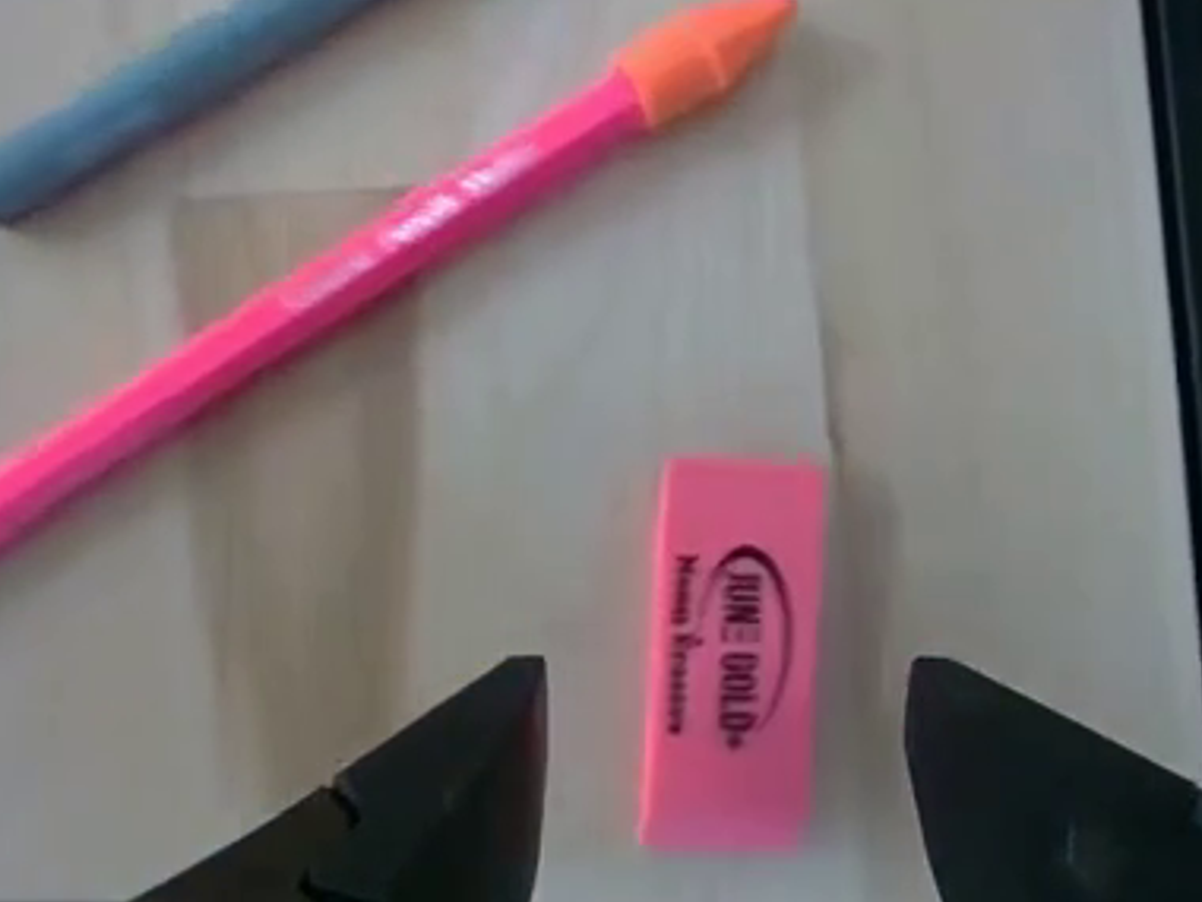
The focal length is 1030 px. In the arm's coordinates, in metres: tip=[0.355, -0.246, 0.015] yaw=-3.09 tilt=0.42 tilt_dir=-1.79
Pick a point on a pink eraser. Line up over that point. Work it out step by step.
Pink eraser: pixel (735, 650)
Going straight down, the gripper lands at: (712, 689)
Offset right in the image ≈ 0.003 m
Offset up in the image ≈ 0.005 m
Image right, in the arm's axes = (cos(yaw), sin(yaw)) = (cos(-3.09), sin(-3.09)) = (-0.999, -0.052)
Image up, in the arm's axes = (-sin(yaw), cos(yaw)) = (0.052, -0.999)
Move = offset right * image right + offset up * image up = 0.003 * (-0.999, -0.052) + 0.005 * (0.052, -0.999) = (-0.003, -0.005) m
Target = tip + move = (0.355, -0.246) + (-0.003, -0.005) = (0.352, -0.251) m
Length of the move = sqrt((-0.003)^2 + (-0.005)^2) = 0.006 m
Lined up already (within 0.02 m)? 0.006 < 0.02, so yes
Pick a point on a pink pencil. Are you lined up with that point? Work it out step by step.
Pink pencil: pixel (175, 365)
Going straight down, the gripper lands at: (712, 689)
Offset right in the image ≈ -0.066 m
Offset up in the image ≈ 0.040 m
Image right, in the arm's axes = (cos(yaw), sin(yaw)) = (cos(-3.09), sin(-3.09)) = (-0.999, -0.052)
Image up, in the arm's axes = (-sin(yaw), cos(yaw)) = (0.052, -0.999)
Move = offset right * image right + offset up * image up = -0.066 * (-0.999, -0.052) + 0.040 * (0.052, -0.999) = (0.068, -0.037) m
Target = tip + move = (0.355, -0.246) + (0.068, -0.037) = (0.423, -0.283) m
Length of the move = sqrt(0.068^2 + (-0.037)^2) = 0.077 m
Lined up (within 0.02 m)? 0.077 >= 0.02, so no
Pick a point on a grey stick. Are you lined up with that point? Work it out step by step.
Grey stick: pixel (175, 80)
Going straight down, the gripper lands at: (712, 689)
Offset right in the image ≈ -0.066 m
Offset up in the image ≈ 0.076 m
Image right, in the arm's axes = (cos(yaw), sin(yaw)) = (cos(-3.09), sin(-3.09)) = (-0.999, -0.052)
Image up, in the arm's axes = (-sin(yaw), cos(yaw)) = (0.052, -0.999)
Move = offset right * image right + offset up * image up = -0.066 * (-0.999, -0.052) + 0.076 * (0.052, -0.999) = (0.070, -0.072) m
Target = tip + move = (0.355, -0.246) + (0.070, -0.072) = (0.425, -0.318) m
Length of the move = sqrt(0.070^2 + (-0.072)^2) = 0.100 m
Lined up (within 0.02 m)? 0.100 >= 0.02, so no
